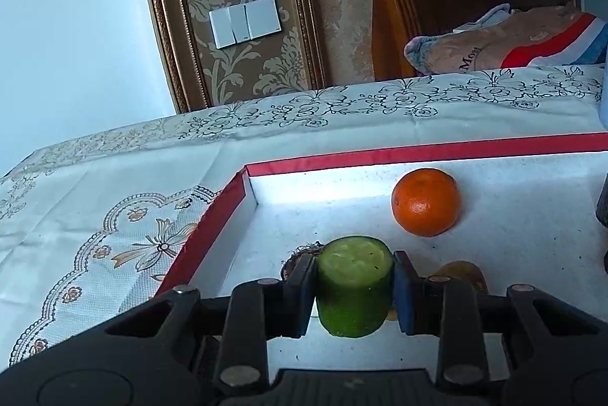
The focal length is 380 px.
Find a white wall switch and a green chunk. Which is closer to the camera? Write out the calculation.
White wall switch: pixel (261, 13), depth ≈ 85.2 cm
Green chunk: pixel (355, 294), depth ≈ 13.1 cm
Comparison: 13.1 < 85.2
Answer: green chunk
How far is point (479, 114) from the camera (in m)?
0.39
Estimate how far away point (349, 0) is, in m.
1.08
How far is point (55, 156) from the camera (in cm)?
50.4
